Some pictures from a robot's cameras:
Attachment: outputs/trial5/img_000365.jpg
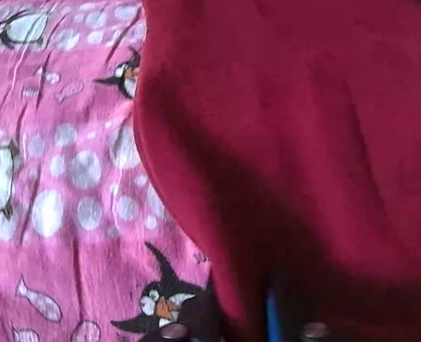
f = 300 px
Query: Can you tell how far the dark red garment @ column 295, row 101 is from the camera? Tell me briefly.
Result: Around 166 mm.
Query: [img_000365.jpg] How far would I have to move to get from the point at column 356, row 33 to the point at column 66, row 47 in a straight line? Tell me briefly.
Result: Straight line: 224 mm.
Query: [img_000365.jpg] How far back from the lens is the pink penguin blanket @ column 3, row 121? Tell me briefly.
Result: 155 mm, roughly.
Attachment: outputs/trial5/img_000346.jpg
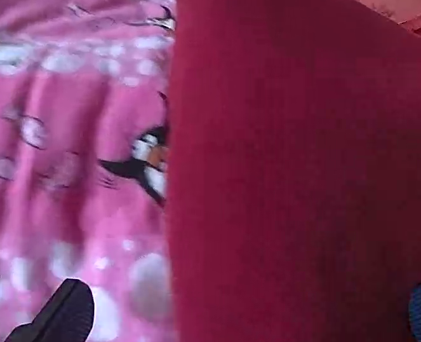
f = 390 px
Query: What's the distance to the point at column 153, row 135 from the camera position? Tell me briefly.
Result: Estimated at 163 mm.
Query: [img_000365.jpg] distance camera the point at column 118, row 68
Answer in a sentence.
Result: Its depth is about 189 mm.
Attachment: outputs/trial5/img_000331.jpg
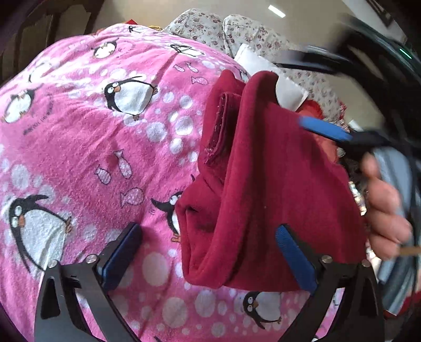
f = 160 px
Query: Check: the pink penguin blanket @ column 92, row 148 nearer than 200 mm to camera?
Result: Yes.
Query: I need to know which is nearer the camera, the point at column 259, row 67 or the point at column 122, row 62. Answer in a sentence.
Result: I'd say the point at column 122, row 62.
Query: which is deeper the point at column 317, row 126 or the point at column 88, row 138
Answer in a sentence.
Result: The point at column 317, row 126 is the more distant one.
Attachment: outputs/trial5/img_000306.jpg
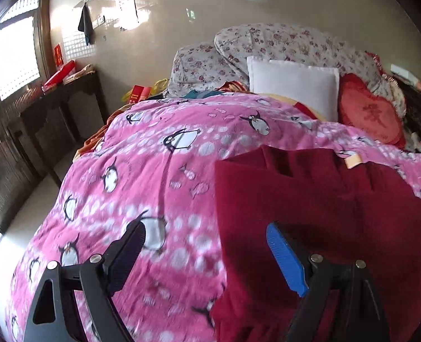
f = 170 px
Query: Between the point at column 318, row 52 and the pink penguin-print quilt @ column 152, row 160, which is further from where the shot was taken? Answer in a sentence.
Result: That's the point at column 318, row 52.
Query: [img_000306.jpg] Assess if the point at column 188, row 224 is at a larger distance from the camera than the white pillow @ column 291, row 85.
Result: No.
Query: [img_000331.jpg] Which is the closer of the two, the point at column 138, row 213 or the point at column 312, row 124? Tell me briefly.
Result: Going with the point at column 138, row 213.
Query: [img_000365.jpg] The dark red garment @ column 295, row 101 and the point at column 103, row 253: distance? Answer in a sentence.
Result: They're about 132 mm apart.
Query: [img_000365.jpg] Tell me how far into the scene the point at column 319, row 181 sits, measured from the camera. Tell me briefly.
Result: Approximately 142 mm.
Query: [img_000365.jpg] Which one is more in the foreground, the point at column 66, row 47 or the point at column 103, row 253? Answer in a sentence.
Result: The point at column 103, row 253 is closest.
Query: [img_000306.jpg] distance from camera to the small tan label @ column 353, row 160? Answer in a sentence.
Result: The camera is 177 mm from the small tan label @ column 353, row 160.
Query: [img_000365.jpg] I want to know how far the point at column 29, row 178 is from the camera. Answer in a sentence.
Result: I'd estimate 145 mm.
